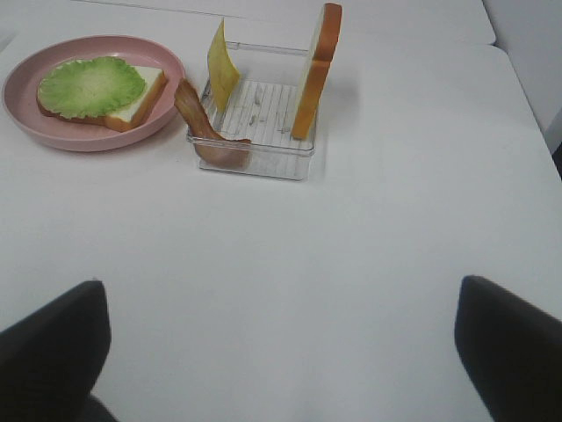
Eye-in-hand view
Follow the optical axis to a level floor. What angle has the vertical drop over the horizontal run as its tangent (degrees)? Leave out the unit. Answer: 51
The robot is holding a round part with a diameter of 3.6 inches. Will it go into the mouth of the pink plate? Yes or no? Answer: yes
